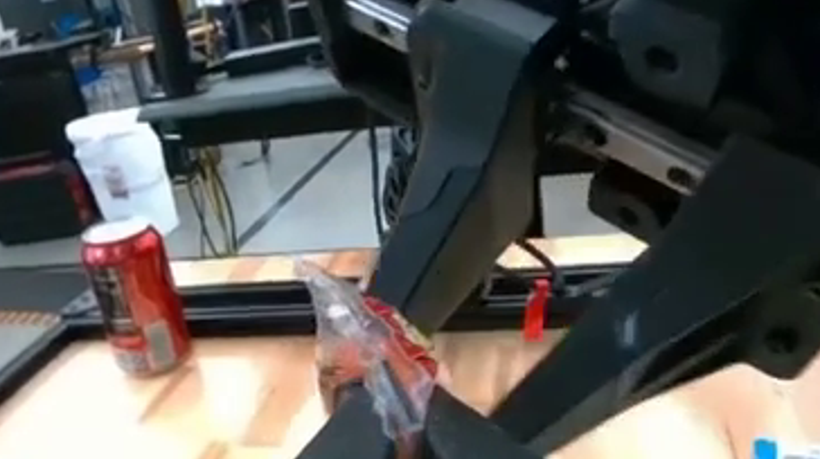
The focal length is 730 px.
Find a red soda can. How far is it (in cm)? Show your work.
Position in the image: (125, 248)
Opposite edges: (113, 221), (160, 371)
Size in pixels = √((160 − 113)² + (371 − 221)²) = 157 px
Physical size ≈ 12.8 cm
Distance = focal length × physical size ÷ size in pixels = 730 × 12.8 ÷ 157 = 59.5 cm
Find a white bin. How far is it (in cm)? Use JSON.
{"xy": [113, 142], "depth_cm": 366.7}
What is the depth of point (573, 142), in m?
0.163
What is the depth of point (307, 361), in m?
0.585
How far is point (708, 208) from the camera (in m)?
0.121
